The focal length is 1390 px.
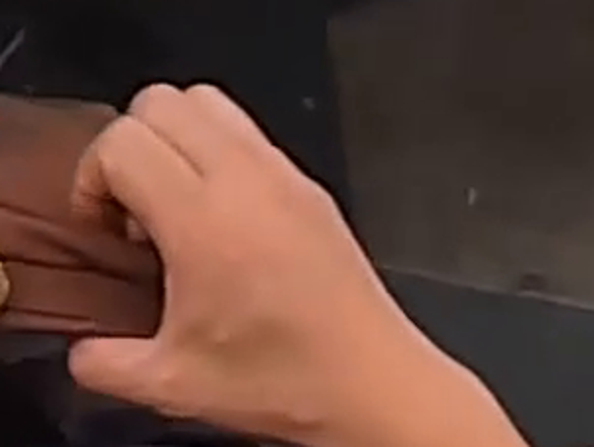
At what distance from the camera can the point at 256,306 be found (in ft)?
1.381

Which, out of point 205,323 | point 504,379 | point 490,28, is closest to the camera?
point 205,323

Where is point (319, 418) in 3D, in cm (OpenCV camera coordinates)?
(0.7, 6.0, 43.1)

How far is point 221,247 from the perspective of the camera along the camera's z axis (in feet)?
1.368

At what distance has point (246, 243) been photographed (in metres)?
0.421

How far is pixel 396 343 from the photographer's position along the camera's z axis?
0.441 m

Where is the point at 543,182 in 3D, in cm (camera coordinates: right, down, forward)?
(16.6, -2.7, 96.7)

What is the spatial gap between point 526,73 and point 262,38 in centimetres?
49.0

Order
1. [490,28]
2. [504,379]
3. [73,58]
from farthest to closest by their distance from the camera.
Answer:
[504,379] → [73,58] → [490,28]

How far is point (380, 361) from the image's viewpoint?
17.08 inches

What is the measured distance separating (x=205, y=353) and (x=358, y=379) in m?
0.049

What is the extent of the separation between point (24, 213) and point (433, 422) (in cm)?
14.4

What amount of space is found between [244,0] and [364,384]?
3.206 feet

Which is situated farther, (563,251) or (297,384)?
(563,251)

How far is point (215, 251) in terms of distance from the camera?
0.418m

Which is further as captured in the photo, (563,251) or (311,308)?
(563,251)

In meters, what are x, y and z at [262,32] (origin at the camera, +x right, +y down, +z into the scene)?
(-0.034, -0.186, 1.376)

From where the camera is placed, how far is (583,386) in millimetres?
1667

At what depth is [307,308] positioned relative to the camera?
1.400 ft

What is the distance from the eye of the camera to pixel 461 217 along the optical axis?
1.101m

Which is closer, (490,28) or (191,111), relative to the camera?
(191,111)

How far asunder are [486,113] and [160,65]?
0.472m

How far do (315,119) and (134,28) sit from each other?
0.200 meters
